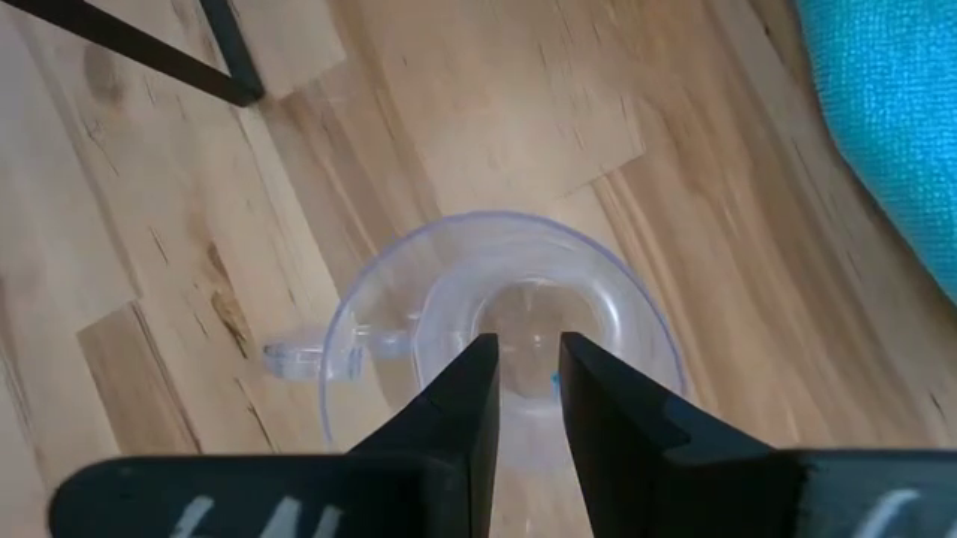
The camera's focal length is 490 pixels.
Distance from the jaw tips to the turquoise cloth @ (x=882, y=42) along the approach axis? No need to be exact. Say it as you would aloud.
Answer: fifty millimetres
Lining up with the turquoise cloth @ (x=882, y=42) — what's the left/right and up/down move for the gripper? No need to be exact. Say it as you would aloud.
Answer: right by ninety-eight millimetres, up by sixty-eight millimetres
